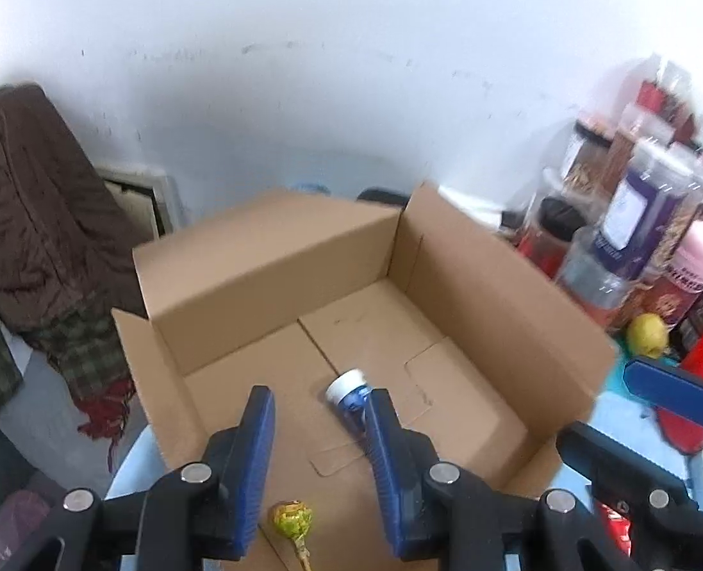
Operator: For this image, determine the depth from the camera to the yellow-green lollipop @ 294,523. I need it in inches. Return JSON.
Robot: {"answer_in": 8.8}
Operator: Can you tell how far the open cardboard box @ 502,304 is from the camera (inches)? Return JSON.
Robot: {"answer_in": 11.5}
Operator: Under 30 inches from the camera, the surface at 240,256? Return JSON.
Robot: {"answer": true}
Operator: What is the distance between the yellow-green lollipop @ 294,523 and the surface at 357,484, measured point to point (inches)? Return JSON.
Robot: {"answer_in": 2.4}
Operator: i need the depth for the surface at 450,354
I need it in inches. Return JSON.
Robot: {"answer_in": 13.8}
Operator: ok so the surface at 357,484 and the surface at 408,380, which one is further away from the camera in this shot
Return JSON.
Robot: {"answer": "surface at 408,380"}
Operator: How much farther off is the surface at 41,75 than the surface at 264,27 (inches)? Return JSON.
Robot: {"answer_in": 6.9}
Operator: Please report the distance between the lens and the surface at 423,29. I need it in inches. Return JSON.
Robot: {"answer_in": 16.0}
